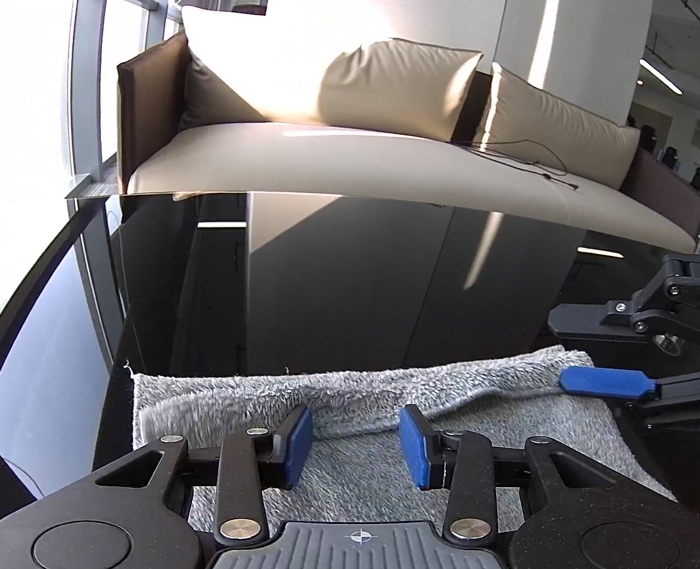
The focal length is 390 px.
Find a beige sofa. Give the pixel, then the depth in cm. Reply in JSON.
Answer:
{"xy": [376, 165], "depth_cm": 77.9}

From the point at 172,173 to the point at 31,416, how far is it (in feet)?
1.836

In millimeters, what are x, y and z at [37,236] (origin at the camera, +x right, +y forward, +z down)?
(-300, 288, -54)

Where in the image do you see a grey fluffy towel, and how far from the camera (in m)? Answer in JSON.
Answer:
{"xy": [559, 427], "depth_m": 0.182}

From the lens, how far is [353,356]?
228mm

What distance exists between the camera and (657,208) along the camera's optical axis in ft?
4.818

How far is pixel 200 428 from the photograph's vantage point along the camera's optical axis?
14.6 centimetres

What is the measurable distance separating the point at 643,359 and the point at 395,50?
3.911ft

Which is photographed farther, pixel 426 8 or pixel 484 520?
pixel 426 8

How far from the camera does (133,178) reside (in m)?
0.623

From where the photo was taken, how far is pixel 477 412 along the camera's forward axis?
7.06 inches

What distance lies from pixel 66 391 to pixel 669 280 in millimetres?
296

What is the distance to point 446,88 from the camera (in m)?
1.203

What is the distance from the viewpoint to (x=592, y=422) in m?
0.189

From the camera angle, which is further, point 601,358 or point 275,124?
point 275,124

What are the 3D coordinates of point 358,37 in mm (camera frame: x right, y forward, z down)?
(23, 1103, -811)

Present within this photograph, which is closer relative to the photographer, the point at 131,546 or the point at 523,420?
the point at 131,546

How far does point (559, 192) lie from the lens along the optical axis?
0.948m

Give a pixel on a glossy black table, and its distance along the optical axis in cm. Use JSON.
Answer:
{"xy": [324, 296], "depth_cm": 27.5}

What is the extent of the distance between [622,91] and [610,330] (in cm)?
233.0
